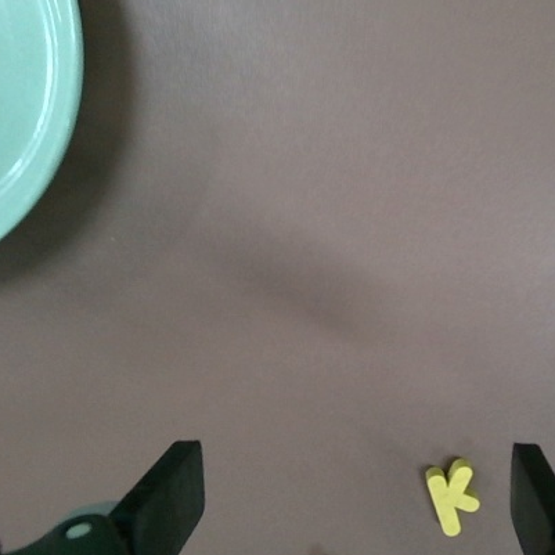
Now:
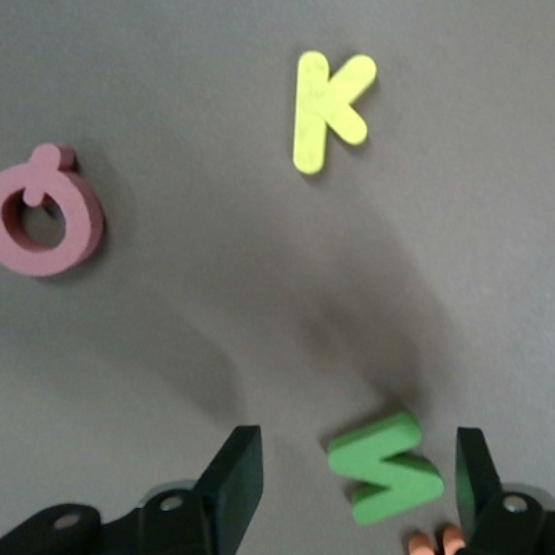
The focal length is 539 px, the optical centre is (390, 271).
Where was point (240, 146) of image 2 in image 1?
[407, 527]
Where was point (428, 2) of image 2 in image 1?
[483, 415]
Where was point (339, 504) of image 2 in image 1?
out of view
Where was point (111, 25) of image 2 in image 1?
[315, 495]
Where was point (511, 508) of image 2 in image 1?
on the gripper
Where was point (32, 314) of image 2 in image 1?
out of view
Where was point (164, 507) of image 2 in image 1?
on the gripper
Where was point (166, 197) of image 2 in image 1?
out of view
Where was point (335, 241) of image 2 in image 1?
out of view
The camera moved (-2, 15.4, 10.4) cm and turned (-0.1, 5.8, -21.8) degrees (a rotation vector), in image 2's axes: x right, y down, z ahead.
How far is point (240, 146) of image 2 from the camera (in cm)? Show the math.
Same point in image 1: (407, 527)
Lens distortion: small
With the camera's turn undone = (407, 527) rotated by (0.1, -5.8, 21.8) degrees = (256, 506)
Disparity in y = 506 - 146 = 360 px
Pixels from centre = 506 - 271 = 235 px
Depth = (focal length × move down - pixels from centre × move ahead) / disparity = (539 × 15.4 - 235 × 10.4) / 360 = (8300.6 - 2444) / 360 = 5856.6 / 360 = 16.3 cm
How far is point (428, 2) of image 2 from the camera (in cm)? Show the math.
Same point in image 1: (483, 415)
Lens distortion: small
With the camera's turn undone = (483, 415) rotated by (0.1, -5.8, 21.8) degrees = (370, 427)
Disparity in y = 427 - 2 = 425 px
Pixels from centre = 427 - 271 = 156 px
Depth = (focal length × move down - pixels from centre × move ahead) / disparity = (539 × 15.4 - 156 × 10.4) / 425 = (8300.6 - 1622.4) / 425 = 6678.2 / 425 = 15.7 cm
